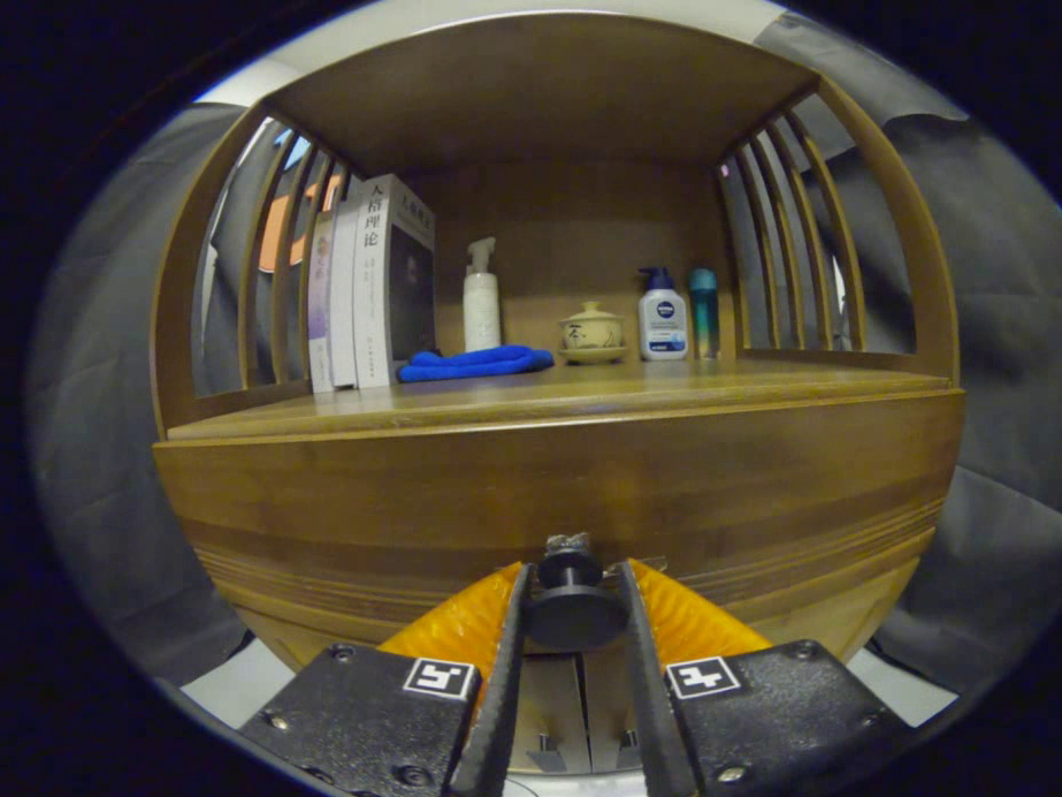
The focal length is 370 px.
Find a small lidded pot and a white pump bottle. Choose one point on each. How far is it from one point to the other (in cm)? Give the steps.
Small lidded pot: at (591, 331), depth ~ 39.9 cm
White pump bottle: at (661, 319), depth ~ 44.0 cm
Gap in the image plane ~ 9.3 cm
Depth gap = 44.0 - 39.9 = 4.1 cm
Total distance = sqrt(gap in the image plane**2 + depth gap**2) = sqrt(9.3**2 + 4.1**2) = 10.2 cm
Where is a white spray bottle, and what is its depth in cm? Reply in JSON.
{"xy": [480, 305], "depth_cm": 41.4}
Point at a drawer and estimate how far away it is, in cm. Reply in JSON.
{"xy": [409, 518], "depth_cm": 13.2}
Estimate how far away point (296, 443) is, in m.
0.12
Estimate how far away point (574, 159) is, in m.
0.41
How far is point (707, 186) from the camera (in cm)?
42.6
